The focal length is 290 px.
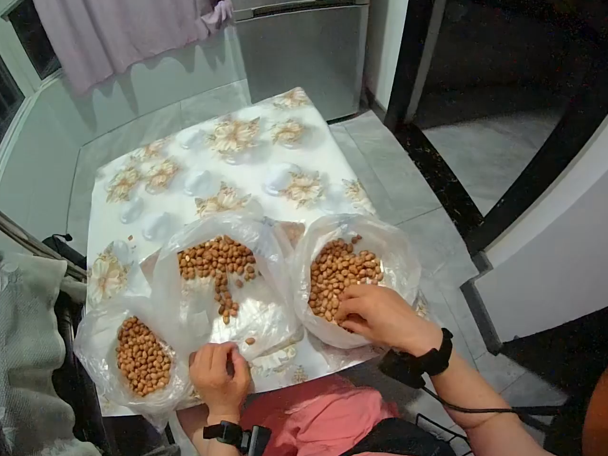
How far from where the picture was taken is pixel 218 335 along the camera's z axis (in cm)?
42.6

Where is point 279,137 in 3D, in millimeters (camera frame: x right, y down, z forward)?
(-55, -201, 623)

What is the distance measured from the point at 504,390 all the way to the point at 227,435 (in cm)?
93.4

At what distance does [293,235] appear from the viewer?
0.49 m

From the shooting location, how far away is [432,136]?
4.384ft

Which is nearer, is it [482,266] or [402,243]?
[402,243]

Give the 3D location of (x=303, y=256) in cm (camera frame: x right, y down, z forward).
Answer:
(0.0, 3.8, 39.3)

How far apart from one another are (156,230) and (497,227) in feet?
3.44

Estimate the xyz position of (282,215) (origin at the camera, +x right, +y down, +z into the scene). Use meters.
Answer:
(-0.038, -0.023, 0.523)

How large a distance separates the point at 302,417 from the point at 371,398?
0.464 feet

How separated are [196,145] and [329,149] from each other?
30.8cm

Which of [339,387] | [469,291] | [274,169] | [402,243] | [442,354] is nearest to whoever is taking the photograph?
[442,354]

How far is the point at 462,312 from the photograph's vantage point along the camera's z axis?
91.2cm

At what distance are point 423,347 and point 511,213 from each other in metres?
0.77

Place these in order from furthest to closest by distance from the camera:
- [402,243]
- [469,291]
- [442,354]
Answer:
[469,291], [402,243], [442,354]

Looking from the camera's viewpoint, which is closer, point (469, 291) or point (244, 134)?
point (244, 134)

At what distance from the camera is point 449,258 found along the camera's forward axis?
3.328 ft

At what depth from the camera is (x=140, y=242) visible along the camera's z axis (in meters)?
0.52

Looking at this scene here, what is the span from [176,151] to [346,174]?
396mm

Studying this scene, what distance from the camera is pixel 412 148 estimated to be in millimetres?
1301

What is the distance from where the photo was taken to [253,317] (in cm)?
43.6

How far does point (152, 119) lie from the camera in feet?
4.70
